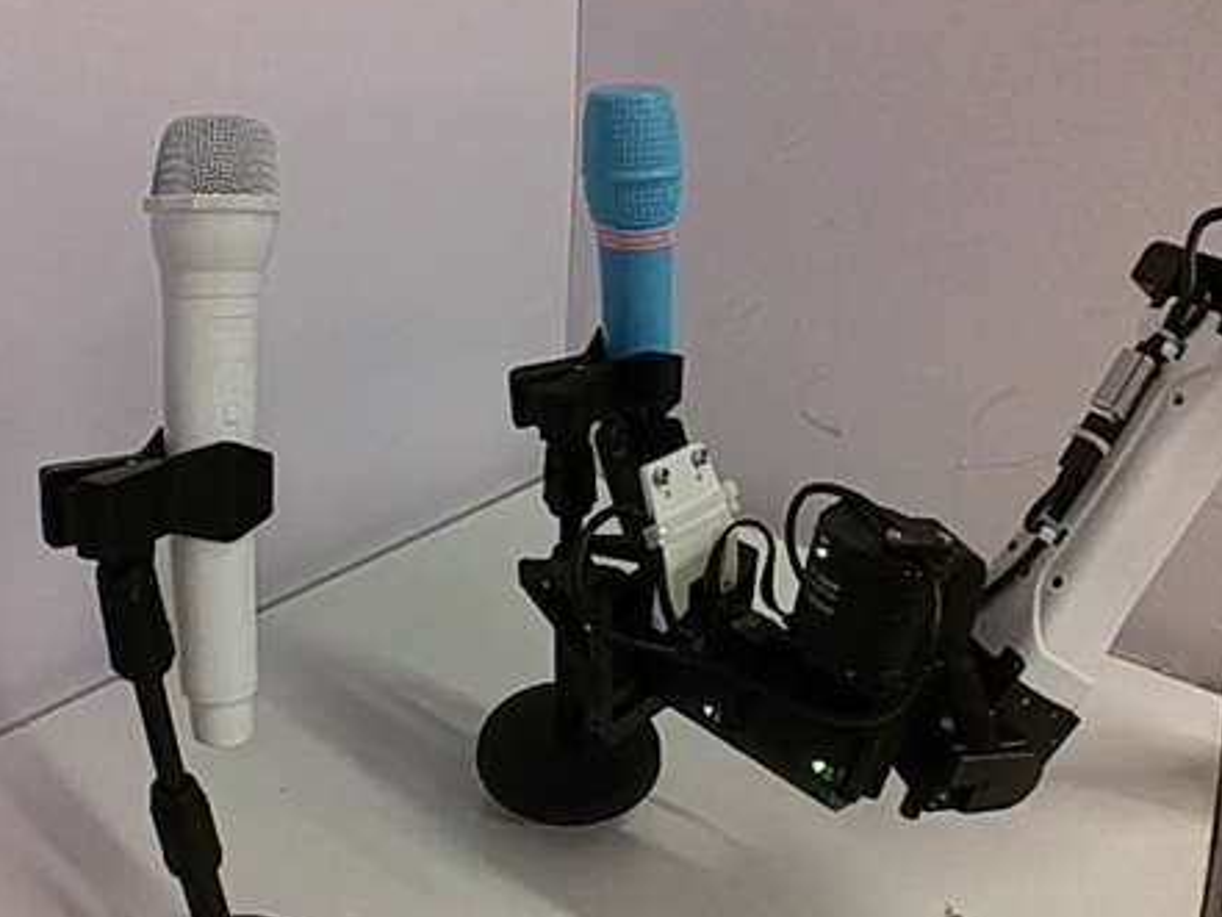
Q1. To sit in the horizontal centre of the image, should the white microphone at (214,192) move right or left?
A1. right

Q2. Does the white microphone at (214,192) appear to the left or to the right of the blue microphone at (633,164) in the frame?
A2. left

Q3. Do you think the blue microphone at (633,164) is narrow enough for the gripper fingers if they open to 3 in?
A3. yes

